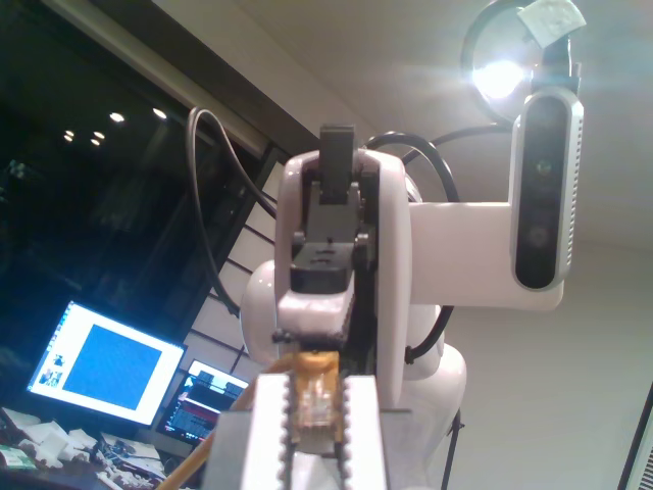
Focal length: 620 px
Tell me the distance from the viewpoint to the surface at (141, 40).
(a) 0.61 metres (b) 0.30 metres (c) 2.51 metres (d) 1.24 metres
(c) 2.51 metres
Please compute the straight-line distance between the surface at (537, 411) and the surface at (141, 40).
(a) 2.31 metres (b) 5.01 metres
(a) 2.31 metres
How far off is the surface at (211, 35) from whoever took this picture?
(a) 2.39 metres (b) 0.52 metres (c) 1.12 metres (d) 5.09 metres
(a) 2.39 metres
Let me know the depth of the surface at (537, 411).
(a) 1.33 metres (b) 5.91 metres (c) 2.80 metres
(c) 2.80 metres
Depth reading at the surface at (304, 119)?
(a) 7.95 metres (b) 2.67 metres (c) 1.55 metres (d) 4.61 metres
(b) 2.67 metres
